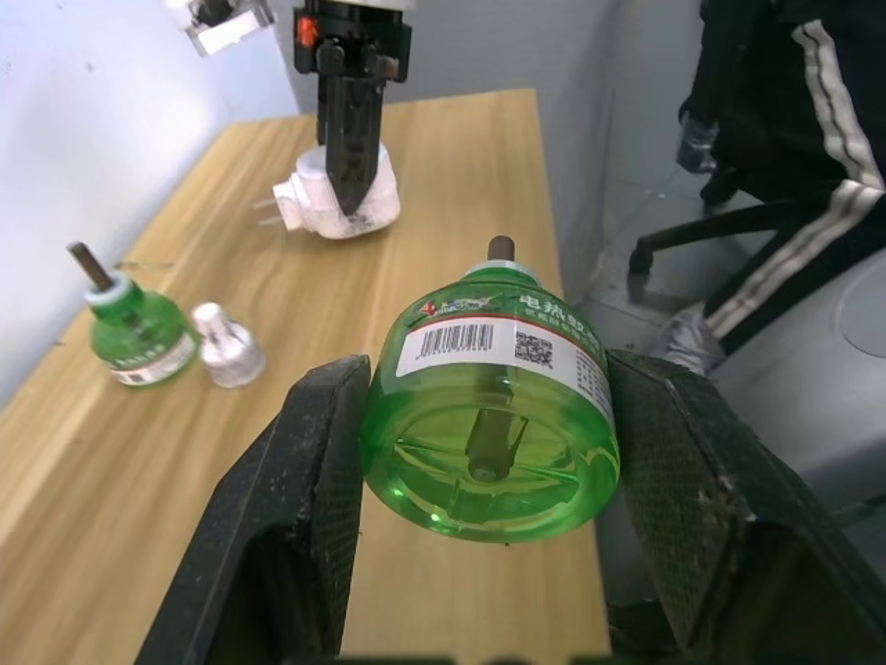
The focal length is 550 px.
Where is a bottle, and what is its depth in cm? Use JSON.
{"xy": [490, 446], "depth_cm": 8.5}
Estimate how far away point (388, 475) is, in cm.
9.1
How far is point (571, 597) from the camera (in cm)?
19.3
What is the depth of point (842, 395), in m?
0.280
